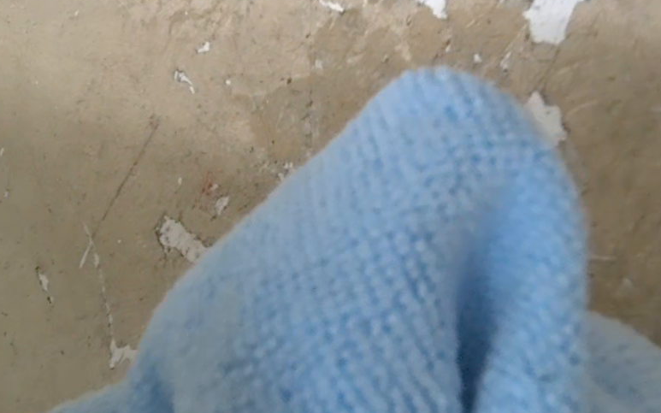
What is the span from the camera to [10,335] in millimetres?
218

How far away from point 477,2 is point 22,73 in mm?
203

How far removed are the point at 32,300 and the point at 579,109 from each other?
0.644 ft

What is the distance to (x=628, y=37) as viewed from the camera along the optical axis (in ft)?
0.425

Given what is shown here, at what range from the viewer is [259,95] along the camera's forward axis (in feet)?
0.595

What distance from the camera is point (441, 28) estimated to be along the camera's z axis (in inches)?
6.06

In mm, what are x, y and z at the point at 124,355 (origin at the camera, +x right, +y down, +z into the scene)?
(-67, 46, 185)

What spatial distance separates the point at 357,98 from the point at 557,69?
52 millimetres

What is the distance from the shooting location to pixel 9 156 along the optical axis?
0.246 metres

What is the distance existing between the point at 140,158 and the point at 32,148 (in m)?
0.067

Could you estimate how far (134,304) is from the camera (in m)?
0.188

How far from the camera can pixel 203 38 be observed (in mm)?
201

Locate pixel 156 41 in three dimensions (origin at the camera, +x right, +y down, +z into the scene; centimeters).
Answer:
(-6.3, -5.5, 21.3)

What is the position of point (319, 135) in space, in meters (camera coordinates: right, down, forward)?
(-0.003, -0.018, 0.166)

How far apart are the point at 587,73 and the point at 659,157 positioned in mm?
24

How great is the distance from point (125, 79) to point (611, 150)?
0.169 m

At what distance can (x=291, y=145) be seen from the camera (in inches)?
6.70

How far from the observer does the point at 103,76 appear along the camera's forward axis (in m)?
0.225
